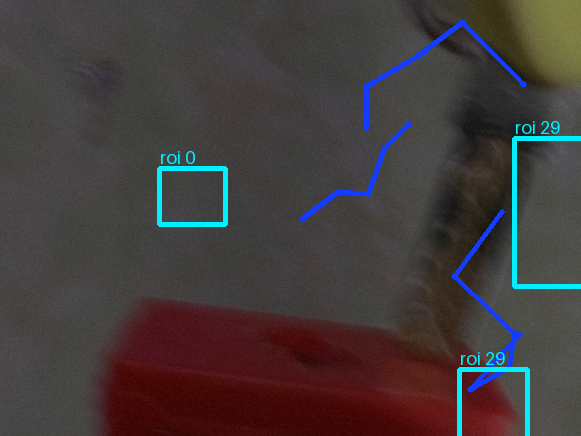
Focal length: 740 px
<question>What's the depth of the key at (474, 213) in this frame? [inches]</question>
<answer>2.9 in</answer>
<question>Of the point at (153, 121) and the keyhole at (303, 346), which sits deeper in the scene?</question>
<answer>The point at (153, 121)</answer>
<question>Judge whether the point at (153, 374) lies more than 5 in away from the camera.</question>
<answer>No</answer>
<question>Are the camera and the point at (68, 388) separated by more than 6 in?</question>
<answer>Yes</answer>
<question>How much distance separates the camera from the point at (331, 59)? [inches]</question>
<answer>14.4 in</answer>
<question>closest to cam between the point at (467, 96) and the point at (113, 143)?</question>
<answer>The point at (467, 96)</answer>
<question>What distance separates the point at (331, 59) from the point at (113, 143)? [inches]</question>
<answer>5.5 in</answer>
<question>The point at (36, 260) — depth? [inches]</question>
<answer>16.6 in</answer>
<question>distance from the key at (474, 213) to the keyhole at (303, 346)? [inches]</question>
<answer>0.9 in</answer>
